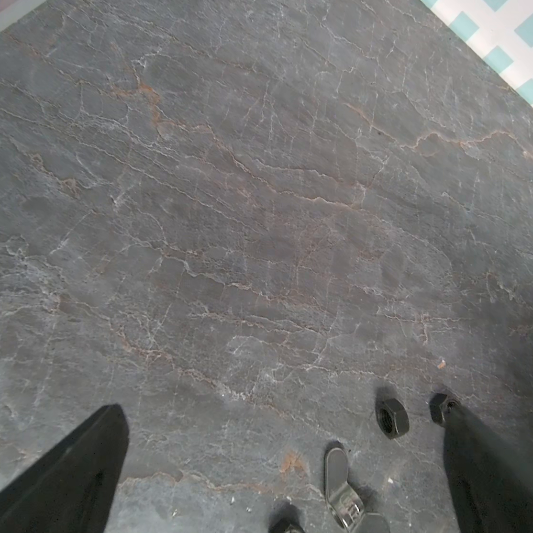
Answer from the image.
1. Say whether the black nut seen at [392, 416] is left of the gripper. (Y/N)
N
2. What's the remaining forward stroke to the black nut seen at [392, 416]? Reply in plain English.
The fingertips would draw even with the black nut seen at [392, 416] after a forward move of 82 millimeters.
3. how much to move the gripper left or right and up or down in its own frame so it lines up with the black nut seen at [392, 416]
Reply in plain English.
To line the gripper up with the black nut seen at [392, 416] in its own frame, it should move 77 millimeters right and 107 millimeters down.
